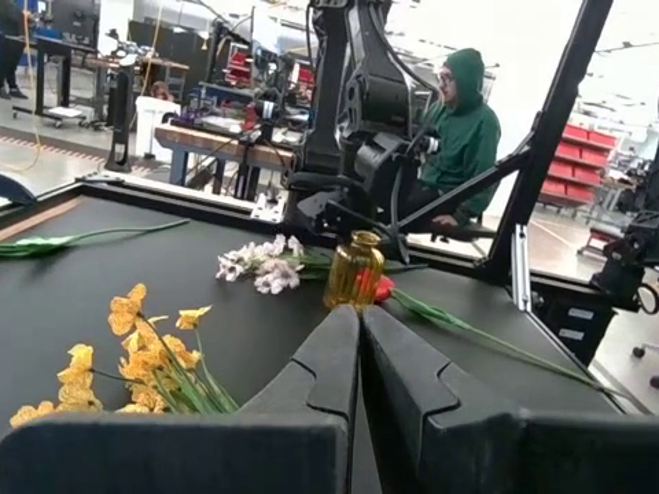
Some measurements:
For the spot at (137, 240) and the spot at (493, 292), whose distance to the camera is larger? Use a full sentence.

Of the spot at (137, 240) and the spot at (493, 292), the more remote from the camera is the spot at (493, 292).

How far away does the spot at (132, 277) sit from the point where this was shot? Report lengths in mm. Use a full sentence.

Relative to the camera, the spot at (132, 277) sits at a depth of 507 mm.

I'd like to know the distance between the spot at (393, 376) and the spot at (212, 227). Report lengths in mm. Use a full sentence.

The distance of the spot at (393, 376) from the spot at (212, 227) is about 675 mm.

